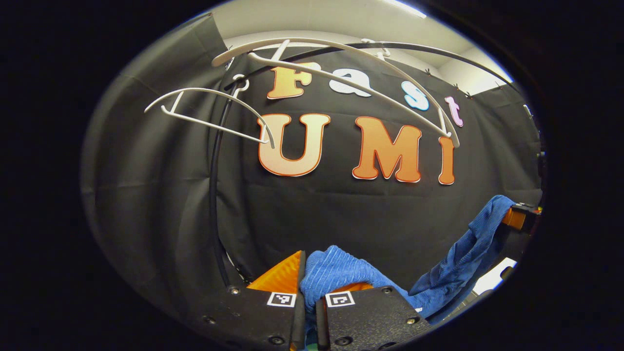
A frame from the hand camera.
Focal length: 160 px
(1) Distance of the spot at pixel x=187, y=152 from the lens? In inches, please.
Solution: 18.8 in
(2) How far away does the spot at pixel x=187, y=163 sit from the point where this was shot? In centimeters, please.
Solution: 47.9 cm
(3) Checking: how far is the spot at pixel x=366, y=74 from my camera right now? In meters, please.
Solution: 0.621 m
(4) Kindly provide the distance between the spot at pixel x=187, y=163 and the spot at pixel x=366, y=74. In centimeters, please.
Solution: 98.7 cm
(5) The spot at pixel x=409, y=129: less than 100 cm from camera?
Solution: yep
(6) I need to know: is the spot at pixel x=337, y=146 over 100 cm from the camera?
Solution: nope
